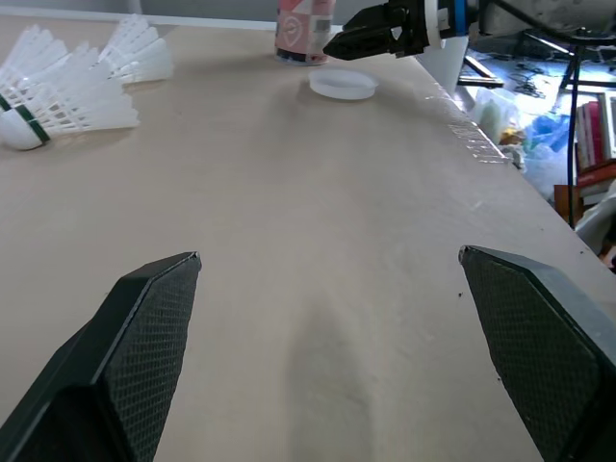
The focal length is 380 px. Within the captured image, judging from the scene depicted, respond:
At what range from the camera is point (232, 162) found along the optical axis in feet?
0.82

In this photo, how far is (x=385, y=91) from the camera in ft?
1.30

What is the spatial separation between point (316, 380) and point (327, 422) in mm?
15

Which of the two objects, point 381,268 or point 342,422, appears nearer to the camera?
point 342,422

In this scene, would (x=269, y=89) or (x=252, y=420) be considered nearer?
(x=252, y=420)

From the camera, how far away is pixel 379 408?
0.12 m

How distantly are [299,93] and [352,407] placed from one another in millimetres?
316

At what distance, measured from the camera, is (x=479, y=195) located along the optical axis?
0.24 meters

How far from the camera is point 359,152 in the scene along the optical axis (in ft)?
0.90

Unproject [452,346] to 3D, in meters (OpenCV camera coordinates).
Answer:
(0.055, 0.044, 0.144)

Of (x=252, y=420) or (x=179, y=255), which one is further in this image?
(x=252, y=420)

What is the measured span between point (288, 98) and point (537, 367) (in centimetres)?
33.3

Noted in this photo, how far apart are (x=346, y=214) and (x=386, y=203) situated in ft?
0.09

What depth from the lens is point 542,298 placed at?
0.07 metres

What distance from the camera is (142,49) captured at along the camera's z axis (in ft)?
1.12

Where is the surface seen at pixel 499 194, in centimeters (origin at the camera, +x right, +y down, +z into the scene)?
(12.2, -2.3, 24.0)

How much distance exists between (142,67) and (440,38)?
0.28 metres

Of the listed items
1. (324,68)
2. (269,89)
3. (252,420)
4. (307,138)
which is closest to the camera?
(252,420)

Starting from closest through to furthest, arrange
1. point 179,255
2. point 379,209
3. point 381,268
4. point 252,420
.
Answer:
point 179,255 → point 252,420 → point 381,268 → point 379,209

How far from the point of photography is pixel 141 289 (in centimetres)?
7.3

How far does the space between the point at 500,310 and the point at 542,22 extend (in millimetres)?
316

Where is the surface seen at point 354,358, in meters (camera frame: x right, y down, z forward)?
(0.017, 0.046, 0.137)

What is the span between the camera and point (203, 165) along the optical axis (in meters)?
0.24
